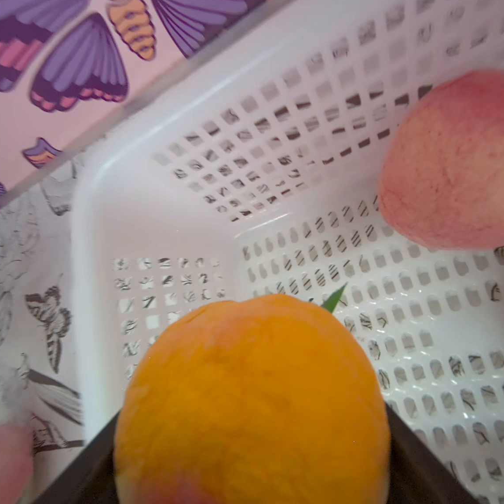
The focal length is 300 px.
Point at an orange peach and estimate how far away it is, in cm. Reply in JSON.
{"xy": [250, 378], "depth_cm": 6.5}
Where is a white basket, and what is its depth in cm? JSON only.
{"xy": [88, 246], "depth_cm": 15.0}
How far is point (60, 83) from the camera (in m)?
0.28
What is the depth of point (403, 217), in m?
0.14
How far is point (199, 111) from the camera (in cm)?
13.2
